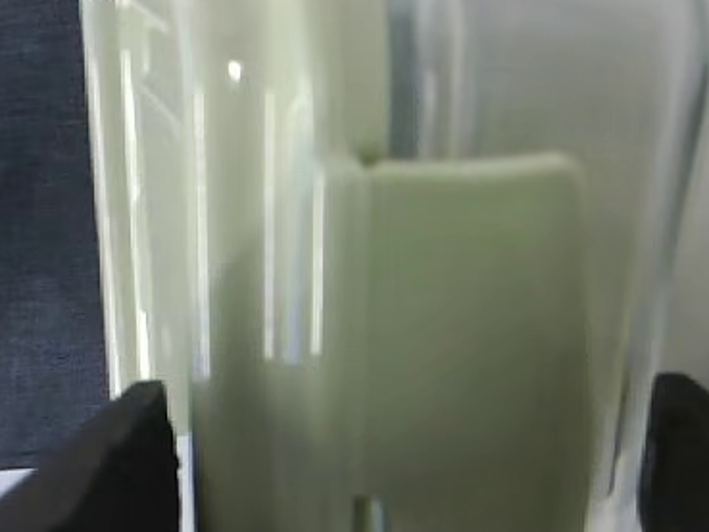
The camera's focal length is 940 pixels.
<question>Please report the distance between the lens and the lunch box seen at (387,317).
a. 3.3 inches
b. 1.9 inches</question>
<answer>a. 3.3 inches</answer>
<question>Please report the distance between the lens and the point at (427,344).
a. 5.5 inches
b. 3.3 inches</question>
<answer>b. 3.3 inches</answer>
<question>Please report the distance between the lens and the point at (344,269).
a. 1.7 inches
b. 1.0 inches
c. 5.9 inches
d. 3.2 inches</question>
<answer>d. 3.2 inches</answer>
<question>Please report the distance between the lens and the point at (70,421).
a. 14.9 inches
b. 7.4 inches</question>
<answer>a. 14.9 inches</answer>
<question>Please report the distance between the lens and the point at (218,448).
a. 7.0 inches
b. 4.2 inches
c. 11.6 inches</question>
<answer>b. 4.2 inches</answer>
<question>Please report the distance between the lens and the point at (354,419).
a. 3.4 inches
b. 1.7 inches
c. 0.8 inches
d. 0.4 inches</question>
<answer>a. 3.4 inches</answer>
